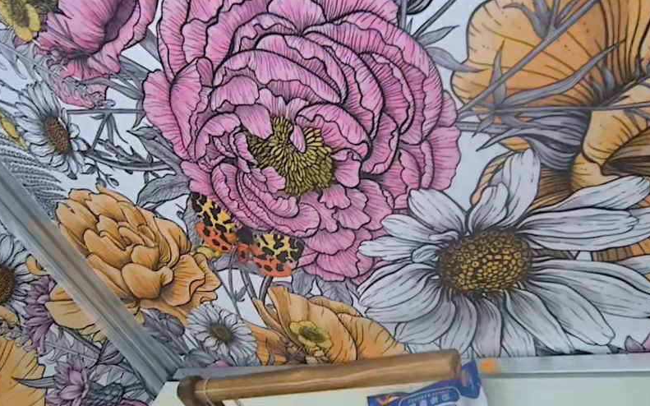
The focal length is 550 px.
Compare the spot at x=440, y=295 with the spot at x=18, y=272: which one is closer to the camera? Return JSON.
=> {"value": "spot at x=440, y=295"}
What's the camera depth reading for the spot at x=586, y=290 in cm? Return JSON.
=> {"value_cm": 56}
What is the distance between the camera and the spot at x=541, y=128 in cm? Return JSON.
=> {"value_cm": 48}
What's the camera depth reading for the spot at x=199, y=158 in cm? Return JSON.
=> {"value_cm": 65}
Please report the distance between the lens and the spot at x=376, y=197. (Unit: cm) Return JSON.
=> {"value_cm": 59}
